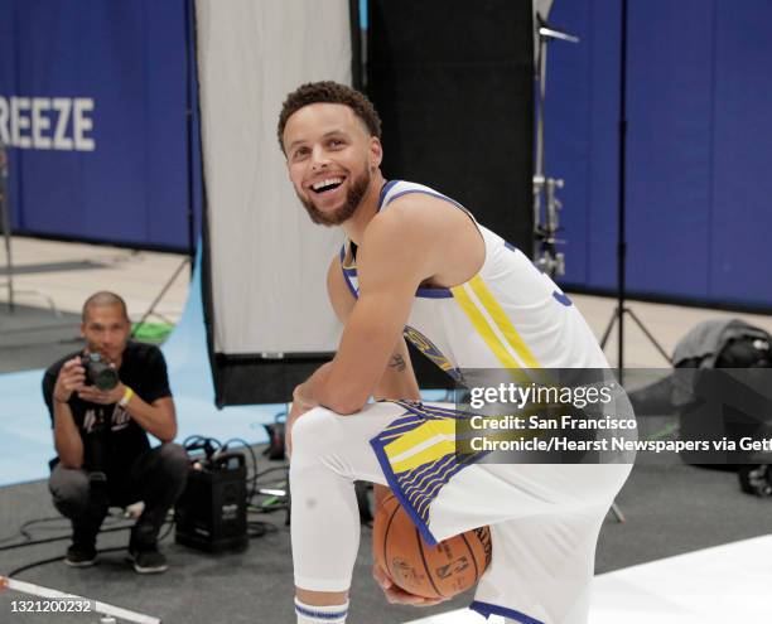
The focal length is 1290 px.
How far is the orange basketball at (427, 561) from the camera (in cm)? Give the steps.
Opposite edges: (373, 519), (489, 564)
True size ~ 28.0 cm
Size in the image = sqrt((489 - 373)**2 + (564 - 519)**2) = 124 px
Distance = focal length * true size / size in the image = 1290 * 28.0 / 124 = 291.3 cm
